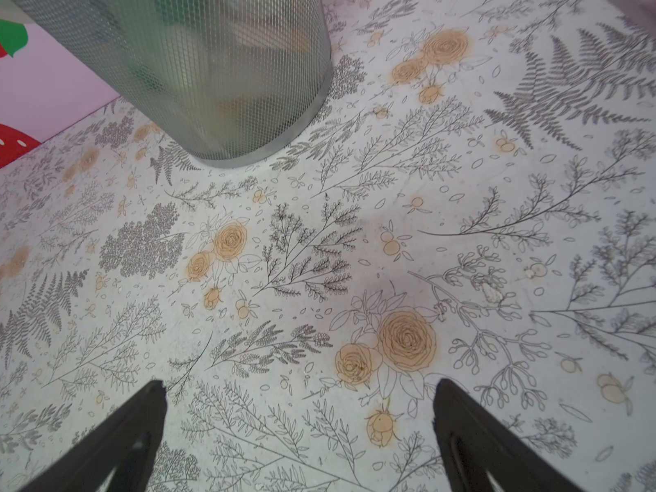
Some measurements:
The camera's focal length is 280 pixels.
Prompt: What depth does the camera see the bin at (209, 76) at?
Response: About 203 mm.

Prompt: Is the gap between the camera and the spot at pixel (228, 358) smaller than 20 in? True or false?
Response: True

